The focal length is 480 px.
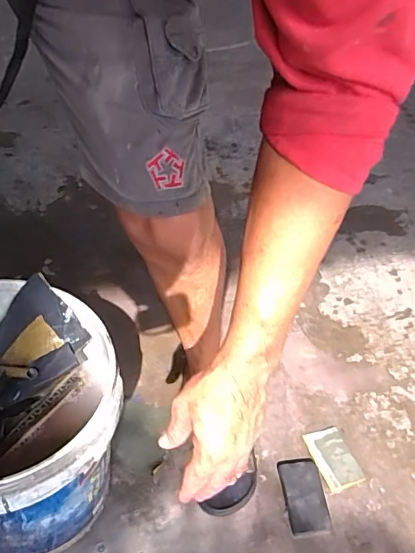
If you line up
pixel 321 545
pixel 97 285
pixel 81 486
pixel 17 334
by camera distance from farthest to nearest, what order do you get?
pixel 97 285
pixel 321 545
pixel 17 334
pixel 81 486

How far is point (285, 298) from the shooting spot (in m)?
0.409

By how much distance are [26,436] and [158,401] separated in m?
0.357

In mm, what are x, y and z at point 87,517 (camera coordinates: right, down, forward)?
(-183, 366, 678)

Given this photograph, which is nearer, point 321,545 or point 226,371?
point 226,371

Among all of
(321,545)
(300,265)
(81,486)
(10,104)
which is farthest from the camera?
(10,104)

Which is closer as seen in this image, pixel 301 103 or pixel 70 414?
pixel 301 103

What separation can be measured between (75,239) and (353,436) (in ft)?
2.639

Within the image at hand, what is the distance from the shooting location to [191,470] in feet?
1.457

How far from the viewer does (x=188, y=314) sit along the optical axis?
2.202 ft

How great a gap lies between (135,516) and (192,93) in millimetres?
616

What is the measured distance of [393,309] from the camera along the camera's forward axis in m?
1.185

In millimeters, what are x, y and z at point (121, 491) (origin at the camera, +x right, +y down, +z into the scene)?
(-145, 363, 764)

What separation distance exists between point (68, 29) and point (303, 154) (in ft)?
0.925

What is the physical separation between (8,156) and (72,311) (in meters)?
0.971

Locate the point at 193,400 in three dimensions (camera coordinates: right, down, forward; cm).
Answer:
(-1.3, 11.6, 43.7)

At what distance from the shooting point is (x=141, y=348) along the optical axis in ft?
3.296

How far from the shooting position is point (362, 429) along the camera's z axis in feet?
3.004

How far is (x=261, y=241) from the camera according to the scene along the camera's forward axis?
15.77 inches

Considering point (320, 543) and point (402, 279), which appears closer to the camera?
point (320, 543)

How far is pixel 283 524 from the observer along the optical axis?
2.473 feet

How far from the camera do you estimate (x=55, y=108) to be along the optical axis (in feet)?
5.371

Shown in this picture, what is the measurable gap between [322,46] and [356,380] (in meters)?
0.824
